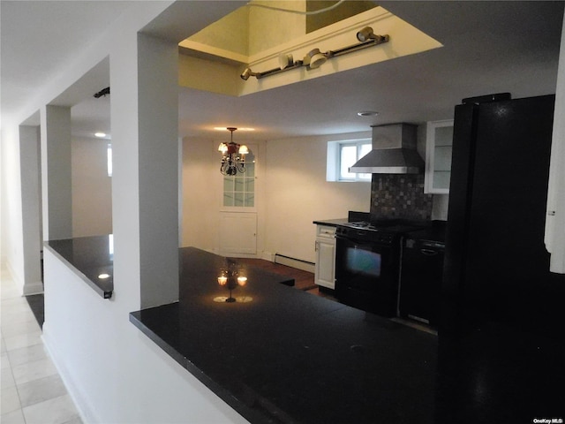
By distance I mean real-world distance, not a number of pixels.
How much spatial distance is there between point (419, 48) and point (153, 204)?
144cm

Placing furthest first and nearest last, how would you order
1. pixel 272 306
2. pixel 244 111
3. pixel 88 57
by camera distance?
1. pixel 244 111
2. pixel 88 57
3. pixel 272 306

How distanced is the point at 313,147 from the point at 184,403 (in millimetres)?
4813

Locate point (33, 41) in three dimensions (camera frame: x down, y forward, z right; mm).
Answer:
(-916, 2006, -1339)

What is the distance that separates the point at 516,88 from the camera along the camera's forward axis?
8.38 ft

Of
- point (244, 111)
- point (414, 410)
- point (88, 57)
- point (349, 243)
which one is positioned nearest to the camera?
point (414, 410)

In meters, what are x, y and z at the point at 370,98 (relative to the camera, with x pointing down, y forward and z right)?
(-0.88, 2.88, 0.68)

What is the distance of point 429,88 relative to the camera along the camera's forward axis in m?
2.54

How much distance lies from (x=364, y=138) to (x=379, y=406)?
447 cm

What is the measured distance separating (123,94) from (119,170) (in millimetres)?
327

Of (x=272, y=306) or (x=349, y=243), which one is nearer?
(x=272, y=306)

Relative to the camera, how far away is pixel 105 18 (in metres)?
1.67

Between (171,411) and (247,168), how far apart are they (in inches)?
219

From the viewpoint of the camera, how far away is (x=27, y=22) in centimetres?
175

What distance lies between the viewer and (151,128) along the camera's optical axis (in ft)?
4.96

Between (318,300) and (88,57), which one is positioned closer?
(318,300)

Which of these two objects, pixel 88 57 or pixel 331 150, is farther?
pixel 331 150

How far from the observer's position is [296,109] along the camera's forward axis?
11.1 ft

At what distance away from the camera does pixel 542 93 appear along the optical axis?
2711 millimetres

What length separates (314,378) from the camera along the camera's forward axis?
101 cm

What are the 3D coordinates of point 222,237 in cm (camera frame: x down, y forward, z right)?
(46, 679, -110)

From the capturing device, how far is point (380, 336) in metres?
1.29

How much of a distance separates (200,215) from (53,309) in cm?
372
